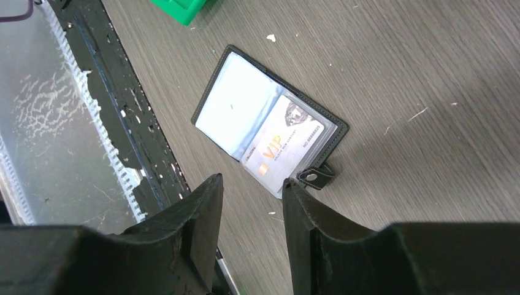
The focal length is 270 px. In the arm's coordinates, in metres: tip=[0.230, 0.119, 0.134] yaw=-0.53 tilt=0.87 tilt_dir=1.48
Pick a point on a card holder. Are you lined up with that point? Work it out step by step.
Card holder: at (262, 121)
Where the gripper would land if it went straight down: (308, 158)
Offset right in the picture ≈ -0.050 m
Offset up in the picture ≈ 0.034 m
Picture right, in the arm's axes = (cos(yaw), sin(yaw)) = (cos(-0.53), sin(-0.53)) = (0.863, -0.506)
Picture up, in the arm's axes = (-sin(yaw), cos(yaw)) = (0.506, 0.863)
Move = offset right * picture right + offset up * picture up = -0.050 * (0.863, -0.506) + 0.034 * (0.506, 0.863) = (-0.026, 0.055) m
New position = tip + move = (0.230, 0.119) + (-0.026, 0.055) = (0.204, 0.174) m
Length of the move = sqrt((-0.026)^2 + 0.055^2) = 0.061 m
Lined up (within 0.02 m)? 0.061 >= 0.02, so no
